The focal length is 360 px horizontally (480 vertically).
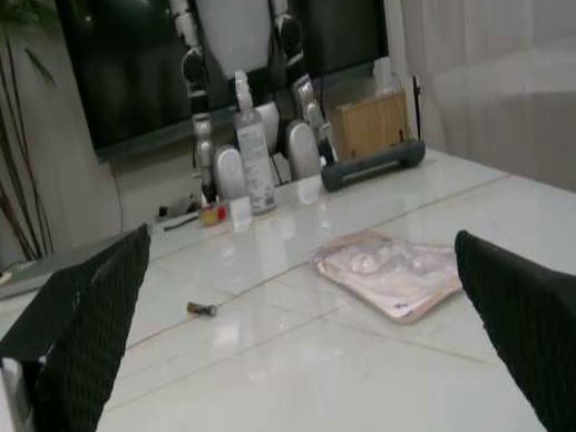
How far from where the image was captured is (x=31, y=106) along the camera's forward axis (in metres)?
2.341

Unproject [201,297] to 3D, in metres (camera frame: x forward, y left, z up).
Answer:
(0.483, 0.120, -0.084)

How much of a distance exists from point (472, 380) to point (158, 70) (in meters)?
2.372

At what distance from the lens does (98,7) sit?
2.179 m

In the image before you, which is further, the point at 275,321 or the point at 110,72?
the point at 110,72

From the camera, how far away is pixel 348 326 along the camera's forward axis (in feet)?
1.135

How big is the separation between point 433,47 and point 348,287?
68.86 inches

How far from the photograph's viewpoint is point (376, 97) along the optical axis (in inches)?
88.35

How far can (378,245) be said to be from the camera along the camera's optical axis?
18.17 inches

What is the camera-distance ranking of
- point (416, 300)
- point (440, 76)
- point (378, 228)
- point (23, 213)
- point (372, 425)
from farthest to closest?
point (23, 213) → point (440, 76) → point (378, 228) → point (416, 300) → point (372, 425)

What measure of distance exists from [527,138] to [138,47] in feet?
6.887

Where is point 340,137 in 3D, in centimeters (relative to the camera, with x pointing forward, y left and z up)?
(222.9, -30.9, 35.7)

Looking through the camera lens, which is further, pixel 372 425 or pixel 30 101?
pixel 30 101

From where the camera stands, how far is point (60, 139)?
241.2 centimetres

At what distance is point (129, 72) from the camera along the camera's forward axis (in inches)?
89.09

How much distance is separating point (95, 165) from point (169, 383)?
251.1cm

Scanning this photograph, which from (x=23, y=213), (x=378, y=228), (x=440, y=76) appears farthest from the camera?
(x=23, y=213)

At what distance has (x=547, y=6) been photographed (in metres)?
1.197

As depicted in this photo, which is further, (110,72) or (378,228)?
(110,72)

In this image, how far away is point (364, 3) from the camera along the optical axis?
2297mm

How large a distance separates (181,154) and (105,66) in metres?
0.631

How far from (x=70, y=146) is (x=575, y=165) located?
2740mm

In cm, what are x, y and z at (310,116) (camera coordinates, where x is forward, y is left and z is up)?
(113.2, -6.5, 23.1)
